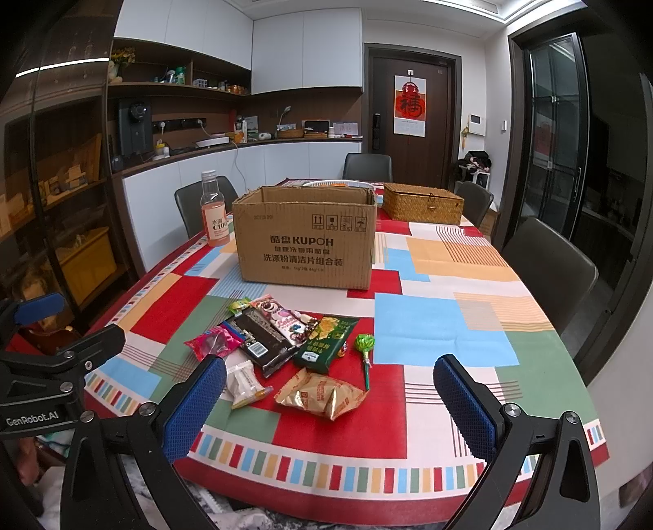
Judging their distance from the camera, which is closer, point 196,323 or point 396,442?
point 396,442

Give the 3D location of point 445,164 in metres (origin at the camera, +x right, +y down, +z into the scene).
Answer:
(1.221, -1.245, 2.274)

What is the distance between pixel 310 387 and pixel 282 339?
0.326 ft

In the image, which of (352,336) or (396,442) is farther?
(352,336)

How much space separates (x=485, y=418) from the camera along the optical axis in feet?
0.203

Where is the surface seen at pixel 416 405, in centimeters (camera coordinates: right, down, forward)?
(9.7, 13.9, 24.6)

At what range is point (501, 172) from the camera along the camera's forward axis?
1650mm

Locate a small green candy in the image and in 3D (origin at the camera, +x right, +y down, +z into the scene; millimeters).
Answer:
[239, 305], at (-143, 38, 378)

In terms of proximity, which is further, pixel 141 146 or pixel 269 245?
pixel 141 146

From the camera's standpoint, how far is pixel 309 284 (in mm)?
439

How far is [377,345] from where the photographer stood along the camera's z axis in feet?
1.076

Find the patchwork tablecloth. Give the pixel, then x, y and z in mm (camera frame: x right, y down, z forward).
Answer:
[441,326], at (170, 70, 355)

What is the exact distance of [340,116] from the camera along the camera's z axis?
2072mm

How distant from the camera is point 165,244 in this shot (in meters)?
1.092

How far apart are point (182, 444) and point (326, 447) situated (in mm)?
186

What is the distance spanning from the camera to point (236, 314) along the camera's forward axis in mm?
361

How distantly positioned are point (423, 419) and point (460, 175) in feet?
8.449

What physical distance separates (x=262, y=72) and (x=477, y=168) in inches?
85.43

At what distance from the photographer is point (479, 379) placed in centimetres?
26.7
